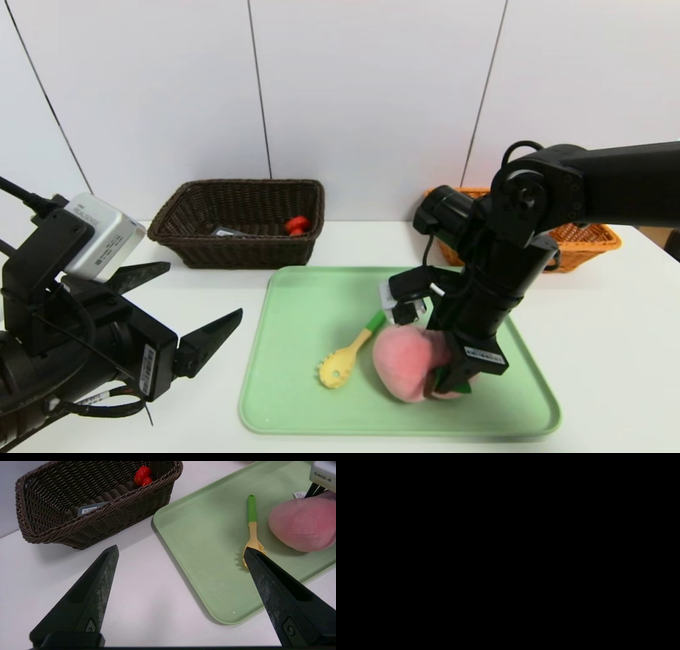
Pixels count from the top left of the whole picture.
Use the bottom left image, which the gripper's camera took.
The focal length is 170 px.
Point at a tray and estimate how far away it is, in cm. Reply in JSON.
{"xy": [205, 540], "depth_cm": 32.7}
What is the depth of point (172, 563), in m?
0.316
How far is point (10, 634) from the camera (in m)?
0.300
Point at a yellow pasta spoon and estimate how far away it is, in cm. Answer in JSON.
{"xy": [252, 526], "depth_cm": 30.9}
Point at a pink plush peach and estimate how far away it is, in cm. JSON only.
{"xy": [301, 526], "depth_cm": 24.0}
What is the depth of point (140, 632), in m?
0.267
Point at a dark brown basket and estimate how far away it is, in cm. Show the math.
Location: (79, 532)
Edge pixels: (15, 505), (165, 505)
Apparent span = 165 - 15 = 150 px
True span ≈ 28.0 cm
Distance from the camera = focal length · true span / apparent span = 170 · 28.0 / 150 = 31.7 cm
